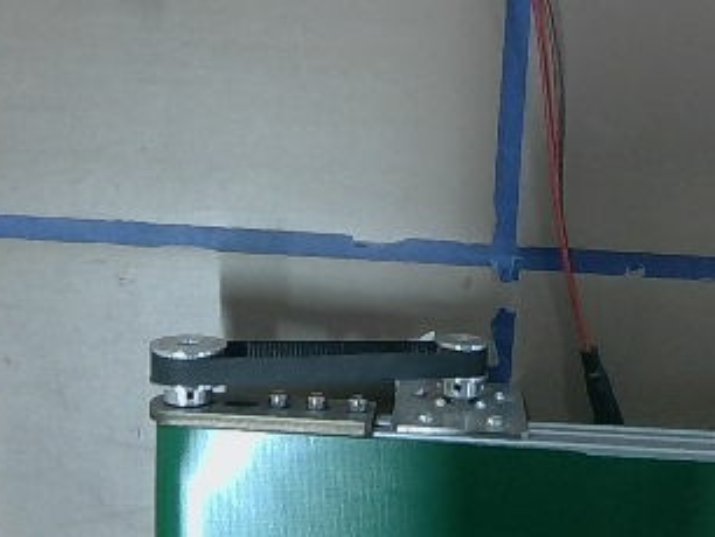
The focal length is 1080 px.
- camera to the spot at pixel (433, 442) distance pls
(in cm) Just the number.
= 38.3
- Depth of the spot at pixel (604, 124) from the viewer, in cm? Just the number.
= 42.9
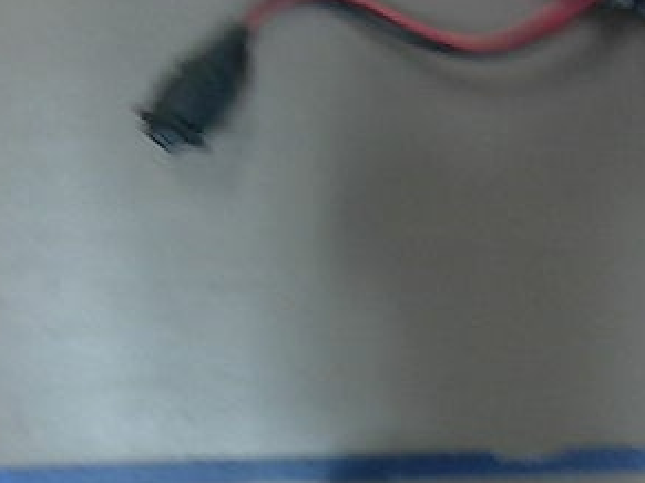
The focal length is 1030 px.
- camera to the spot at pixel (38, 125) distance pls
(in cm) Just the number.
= 31.4
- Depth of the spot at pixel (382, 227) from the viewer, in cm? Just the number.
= 31.6
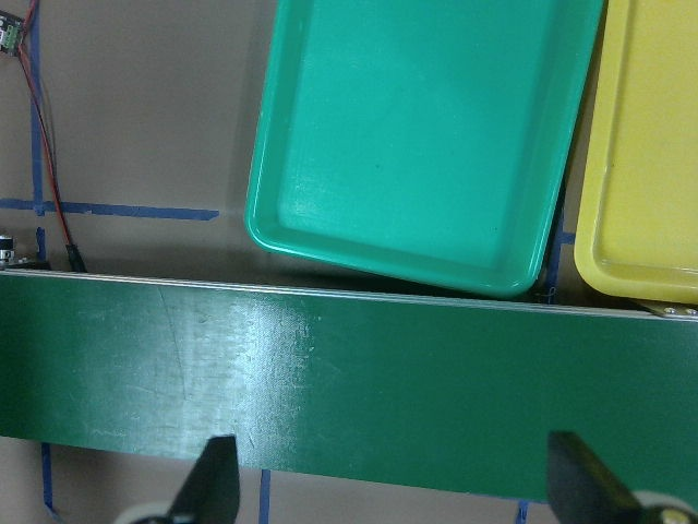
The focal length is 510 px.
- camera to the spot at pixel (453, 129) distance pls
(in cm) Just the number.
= 43.0
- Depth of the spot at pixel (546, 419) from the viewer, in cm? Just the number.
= 38.0
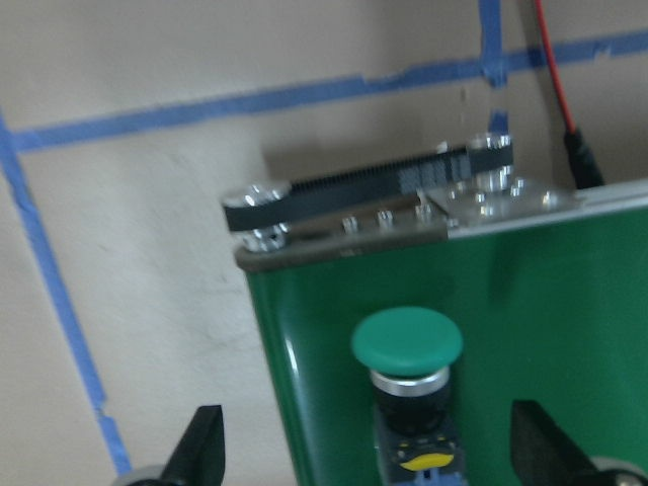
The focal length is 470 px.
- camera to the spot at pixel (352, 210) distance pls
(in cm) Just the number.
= 18.6
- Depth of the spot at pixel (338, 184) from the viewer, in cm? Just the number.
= 17.7
